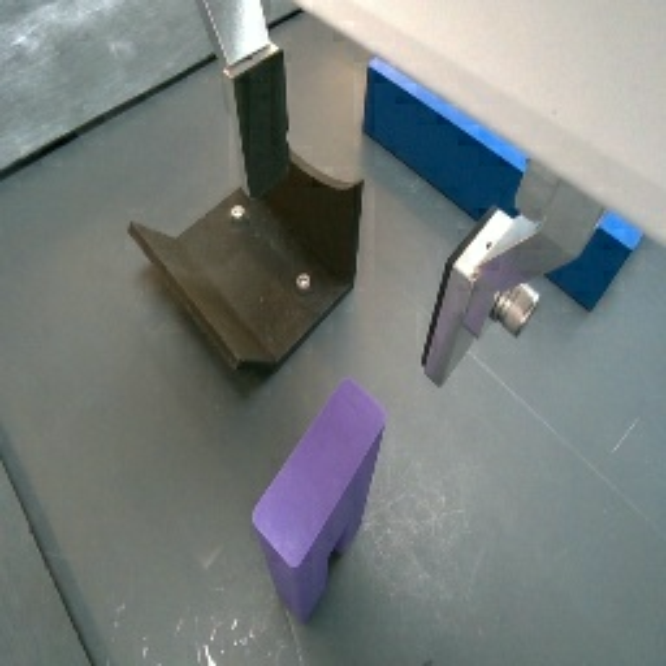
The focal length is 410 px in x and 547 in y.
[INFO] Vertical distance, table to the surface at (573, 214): 7.0 inches.
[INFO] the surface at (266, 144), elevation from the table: 5.5 inches.
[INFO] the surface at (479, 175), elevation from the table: 1.2 inches.
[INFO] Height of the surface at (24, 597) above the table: 0.8 inches.
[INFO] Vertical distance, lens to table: 9.2 inches.
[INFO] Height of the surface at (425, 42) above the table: 7.7 inches.
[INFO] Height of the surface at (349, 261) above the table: 0.9 inches.
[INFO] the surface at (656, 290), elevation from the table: 0.0 inches.
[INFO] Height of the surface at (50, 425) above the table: 0.0 inches.
